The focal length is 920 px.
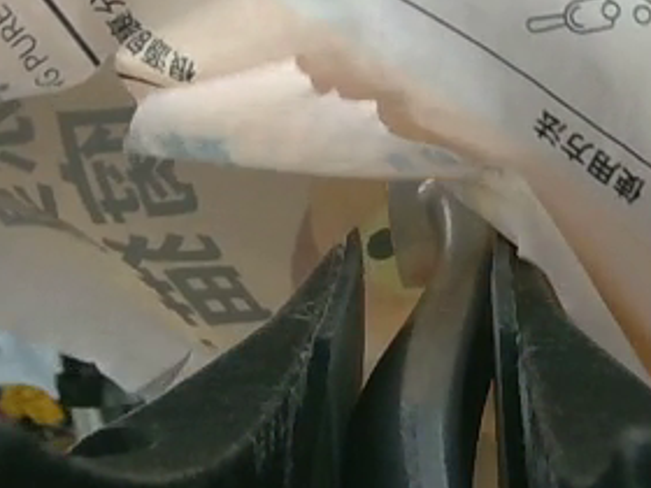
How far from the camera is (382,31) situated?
0.435 ft

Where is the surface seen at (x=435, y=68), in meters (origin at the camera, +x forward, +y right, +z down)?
(0.130, 0.016, -0.025)

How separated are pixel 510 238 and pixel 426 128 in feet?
0.064

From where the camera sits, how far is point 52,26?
14.6 centimetres

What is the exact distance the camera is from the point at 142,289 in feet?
0.645

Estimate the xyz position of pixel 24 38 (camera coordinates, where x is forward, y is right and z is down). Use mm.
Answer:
(146, -46, -32)

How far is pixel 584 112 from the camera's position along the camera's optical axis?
0.130 meters

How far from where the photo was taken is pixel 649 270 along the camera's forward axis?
0.421ft

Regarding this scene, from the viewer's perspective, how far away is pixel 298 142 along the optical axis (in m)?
0.130

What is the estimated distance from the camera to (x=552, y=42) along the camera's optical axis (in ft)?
0.434

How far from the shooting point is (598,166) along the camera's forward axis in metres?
0.129

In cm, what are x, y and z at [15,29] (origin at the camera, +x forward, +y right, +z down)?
(14.6, -4.7, -3.3)

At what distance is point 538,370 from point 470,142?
0.044 m

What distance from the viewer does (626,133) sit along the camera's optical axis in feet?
0.426

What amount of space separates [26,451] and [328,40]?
0.327ft
